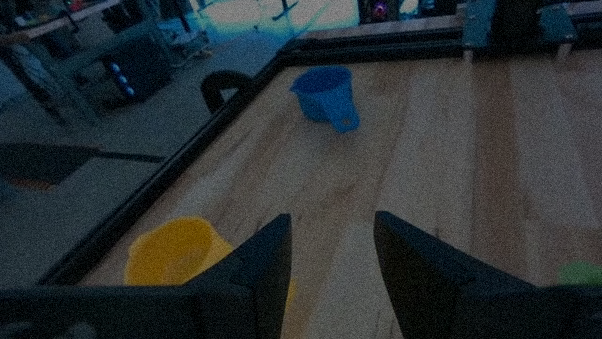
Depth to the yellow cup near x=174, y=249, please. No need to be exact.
27 cm
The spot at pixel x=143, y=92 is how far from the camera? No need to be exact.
320 cm
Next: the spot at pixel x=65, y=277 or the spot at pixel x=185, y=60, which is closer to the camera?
the spot at pixel x=65, y=277
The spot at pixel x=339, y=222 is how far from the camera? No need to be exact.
27 cm
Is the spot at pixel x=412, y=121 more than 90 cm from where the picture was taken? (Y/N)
N
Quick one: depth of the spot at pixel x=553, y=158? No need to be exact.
27 cm
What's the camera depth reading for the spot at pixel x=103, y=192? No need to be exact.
204 cm
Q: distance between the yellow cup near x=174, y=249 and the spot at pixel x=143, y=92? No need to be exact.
346 cm
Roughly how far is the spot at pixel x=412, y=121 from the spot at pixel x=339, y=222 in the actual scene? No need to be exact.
17 cm
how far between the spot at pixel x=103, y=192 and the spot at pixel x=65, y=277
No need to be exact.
207 cm
